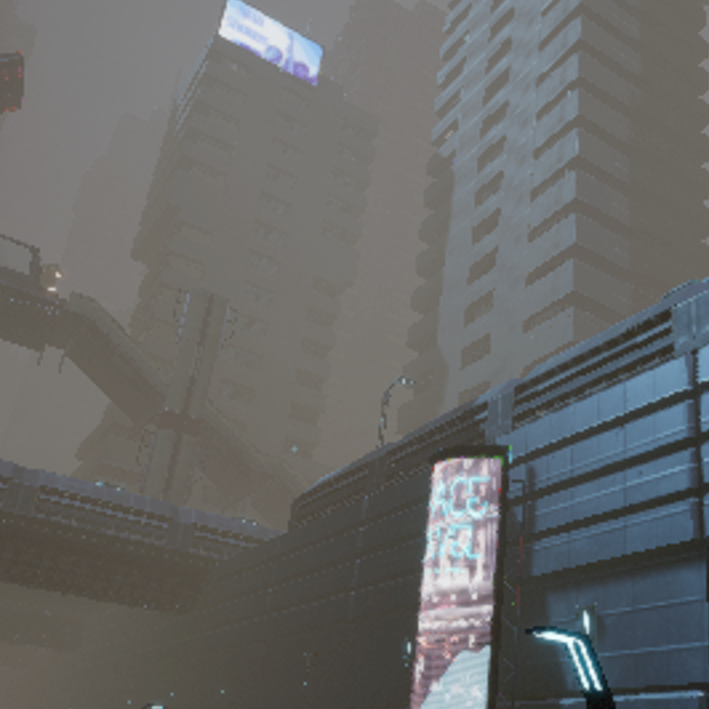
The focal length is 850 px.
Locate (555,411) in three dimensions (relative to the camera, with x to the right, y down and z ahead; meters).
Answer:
(4.58, 1.32, 18.78)

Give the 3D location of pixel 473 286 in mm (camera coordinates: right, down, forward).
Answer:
(7620, -4131, 53268)

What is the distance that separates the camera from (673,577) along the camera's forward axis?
1390 cm

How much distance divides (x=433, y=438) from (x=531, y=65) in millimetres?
40527

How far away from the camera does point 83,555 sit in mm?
33198

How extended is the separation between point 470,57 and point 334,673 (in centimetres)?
5368

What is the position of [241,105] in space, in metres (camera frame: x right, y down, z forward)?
(-9.46, -21.52, 77.74)

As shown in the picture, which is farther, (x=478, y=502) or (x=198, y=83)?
(x=198, y=83)

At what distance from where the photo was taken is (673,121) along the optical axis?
54.2 metres

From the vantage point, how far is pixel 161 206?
73.5 meters

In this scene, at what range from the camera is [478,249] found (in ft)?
178

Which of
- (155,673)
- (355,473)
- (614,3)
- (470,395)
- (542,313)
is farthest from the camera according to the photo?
(614,3)

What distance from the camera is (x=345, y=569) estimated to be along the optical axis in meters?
24.3

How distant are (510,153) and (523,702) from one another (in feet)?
145

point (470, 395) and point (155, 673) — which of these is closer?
point (155, 673)

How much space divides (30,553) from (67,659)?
24.1 meters

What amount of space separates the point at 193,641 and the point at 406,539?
15473 mm

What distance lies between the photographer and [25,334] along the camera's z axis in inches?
2020

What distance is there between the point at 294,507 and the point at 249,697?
642 centimetres

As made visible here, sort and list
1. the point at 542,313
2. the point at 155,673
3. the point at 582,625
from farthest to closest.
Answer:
the point at 542,313 > the point at 155,673 > the point at 582,625

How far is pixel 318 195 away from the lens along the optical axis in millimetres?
78401

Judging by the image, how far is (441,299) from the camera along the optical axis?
5655 cm

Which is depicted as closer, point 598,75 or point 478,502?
point 478,502
